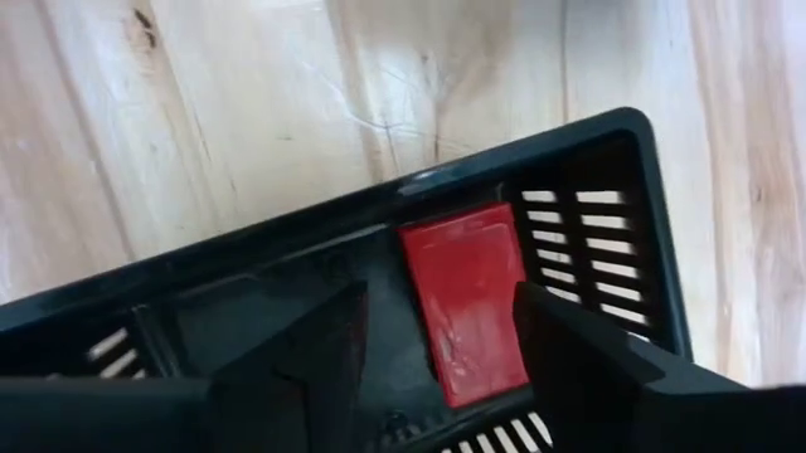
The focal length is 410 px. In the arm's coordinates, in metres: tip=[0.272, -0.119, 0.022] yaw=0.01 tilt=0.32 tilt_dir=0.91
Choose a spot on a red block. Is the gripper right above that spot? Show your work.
Red block: at (462, 251)
Spot straight below the gripper: (429, 286)
Offset right in the picture ≈ 0.010 m
Offset up in the picture ≈ 0.011 m
Picture right, in the arm's axes = (cos(yaw), sin(yaw)) = (cos(0.01), sin(0.01)) = (1.000, 0.010)
Picture up, in the arm's axes = (-sin(yaw), cos(yaw)) = (-0.010, 1.000)
Move = offset right × picture right + offset up × picture up = 0.010 × (1.000, 0.010) + 0.011 × (-0.010, 1.000) = (0.010, 0.011) m
Goal = tip + move = (0.272, -0.119) + (0.010, 0.011) = (0.282, -0.108) m
Distance to move = √(0.010² + 0.011²) = 0.015 m
Lined up (within 0.02 m)? 0.015 < 0.02, so yes
